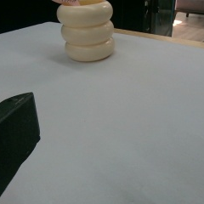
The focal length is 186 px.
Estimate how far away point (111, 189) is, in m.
0.15
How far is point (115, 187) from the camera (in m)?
0.15
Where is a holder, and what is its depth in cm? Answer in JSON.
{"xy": [87, 32], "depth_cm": 32.5}
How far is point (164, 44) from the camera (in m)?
0.42
